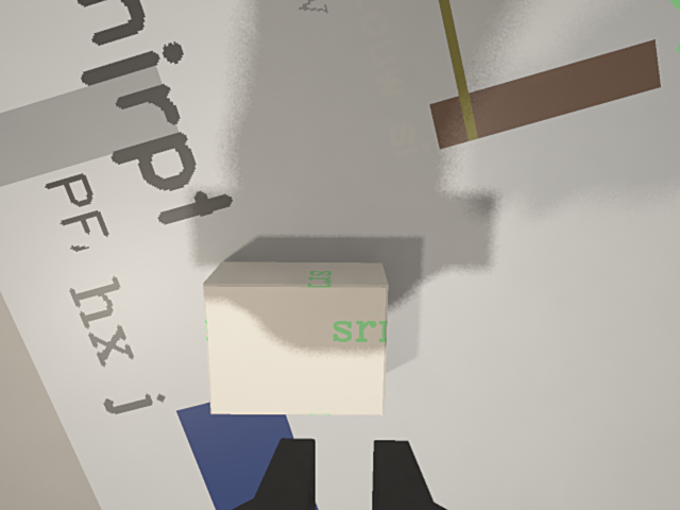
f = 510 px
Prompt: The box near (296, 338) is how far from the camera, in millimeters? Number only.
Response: 171

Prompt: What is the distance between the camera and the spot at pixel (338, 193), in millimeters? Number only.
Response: 188

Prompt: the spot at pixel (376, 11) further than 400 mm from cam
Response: No

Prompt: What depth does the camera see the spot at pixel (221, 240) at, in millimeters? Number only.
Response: 192

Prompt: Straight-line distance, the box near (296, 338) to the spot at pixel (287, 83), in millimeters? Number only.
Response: 88

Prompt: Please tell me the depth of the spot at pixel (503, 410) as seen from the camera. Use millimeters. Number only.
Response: 209

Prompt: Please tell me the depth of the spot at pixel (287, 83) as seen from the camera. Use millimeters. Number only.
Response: 178

